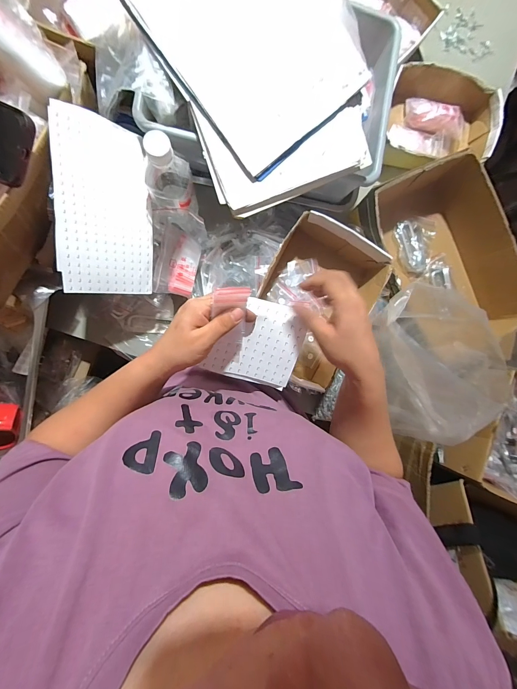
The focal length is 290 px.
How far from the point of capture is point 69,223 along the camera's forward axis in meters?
0.398

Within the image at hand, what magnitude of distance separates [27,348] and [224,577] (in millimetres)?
499

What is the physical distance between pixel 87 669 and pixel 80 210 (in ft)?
1.522

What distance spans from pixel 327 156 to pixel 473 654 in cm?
53.0

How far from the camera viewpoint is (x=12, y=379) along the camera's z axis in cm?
48.2

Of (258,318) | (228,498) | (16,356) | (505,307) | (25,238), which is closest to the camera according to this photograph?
(228,498)

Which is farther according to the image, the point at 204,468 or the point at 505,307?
the point at 505,307

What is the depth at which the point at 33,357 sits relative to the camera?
0.474 metres

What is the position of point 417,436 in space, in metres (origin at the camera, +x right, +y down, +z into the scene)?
(0.220, 0.128, 0.395)

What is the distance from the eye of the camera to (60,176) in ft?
1.244

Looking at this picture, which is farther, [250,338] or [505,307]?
[505,307]

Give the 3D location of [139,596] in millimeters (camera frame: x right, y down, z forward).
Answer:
(-71, 151, 171)

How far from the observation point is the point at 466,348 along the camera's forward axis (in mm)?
375

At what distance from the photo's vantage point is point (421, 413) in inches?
15.48

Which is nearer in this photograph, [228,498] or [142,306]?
[228,498]

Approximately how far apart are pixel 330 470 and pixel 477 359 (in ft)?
0.814

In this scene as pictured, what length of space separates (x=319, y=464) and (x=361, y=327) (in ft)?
0.490

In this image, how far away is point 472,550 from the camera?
0.498m

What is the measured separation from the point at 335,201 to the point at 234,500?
21.00 inches

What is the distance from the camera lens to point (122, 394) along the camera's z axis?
1.082 ft

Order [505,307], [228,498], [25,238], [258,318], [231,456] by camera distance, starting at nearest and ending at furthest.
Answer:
[228,498]
[231,456]
[258,318]
[25,238]
[505,307]

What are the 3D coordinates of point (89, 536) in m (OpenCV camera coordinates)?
(-0.112, 0.127, 0.188)

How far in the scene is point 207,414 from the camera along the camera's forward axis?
306mm
